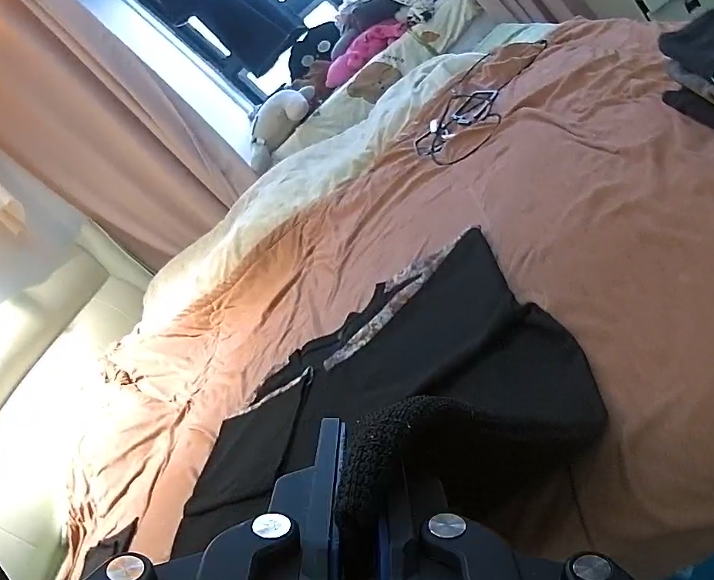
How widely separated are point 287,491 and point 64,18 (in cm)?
213.1

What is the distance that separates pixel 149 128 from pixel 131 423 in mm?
1240

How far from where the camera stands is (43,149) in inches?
70.78

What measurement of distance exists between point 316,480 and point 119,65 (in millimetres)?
2040

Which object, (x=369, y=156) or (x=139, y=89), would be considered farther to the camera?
(x=139, y=89)

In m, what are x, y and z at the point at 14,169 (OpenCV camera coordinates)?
(-1.635, -0.597, 1.816)

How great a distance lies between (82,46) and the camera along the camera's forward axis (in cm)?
152.8

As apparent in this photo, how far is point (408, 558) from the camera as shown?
70mm

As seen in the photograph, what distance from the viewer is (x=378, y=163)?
3.436ft

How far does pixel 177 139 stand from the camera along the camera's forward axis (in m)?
1.739

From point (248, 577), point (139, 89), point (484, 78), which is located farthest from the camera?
point (139, 89)

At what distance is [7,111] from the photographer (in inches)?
65.43

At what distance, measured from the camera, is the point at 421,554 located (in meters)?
0.072

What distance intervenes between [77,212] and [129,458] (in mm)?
1511

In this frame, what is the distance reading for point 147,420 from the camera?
1.118 meters

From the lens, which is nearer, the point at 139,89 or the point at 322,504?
the point at 322,504

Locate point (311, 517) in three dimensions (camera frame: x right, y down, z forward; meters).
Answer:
(-0.008, 0.041, 0.080)

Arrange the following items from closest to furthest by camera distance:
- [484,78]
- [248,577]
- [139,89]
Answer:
[248,577], [484,78], [139,89]

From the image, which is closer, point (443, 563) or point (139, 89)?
point (443, 563)

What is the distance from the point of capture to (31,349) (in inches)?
60.91

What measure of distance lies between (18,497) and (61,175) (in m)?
1.401

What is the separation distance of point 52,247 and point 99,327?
0.458 meters

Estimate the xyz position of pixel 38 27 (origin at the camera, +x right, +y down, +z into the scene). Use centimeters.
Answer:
(-135.7, -114.1, 148.5)
